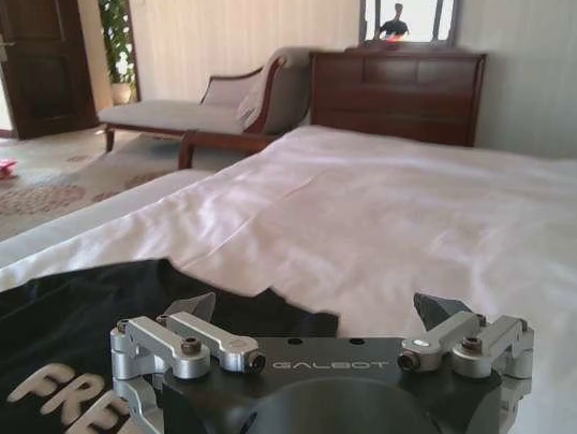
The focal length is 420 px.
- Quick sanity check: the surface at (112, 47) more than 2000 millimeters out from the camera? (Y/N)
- Y
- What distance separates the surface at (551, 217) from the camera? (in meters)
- 0.757 meters
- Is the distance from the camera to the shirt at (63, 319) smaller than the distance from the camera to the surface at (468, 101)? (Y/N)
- Y
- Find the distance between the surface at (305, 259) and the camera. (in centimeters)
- 64.9 centimeters
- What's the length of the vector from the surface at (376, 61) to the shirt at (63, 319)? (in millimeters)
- 2673 millimeters
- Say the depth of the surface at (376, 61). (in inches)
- 108.4 inches
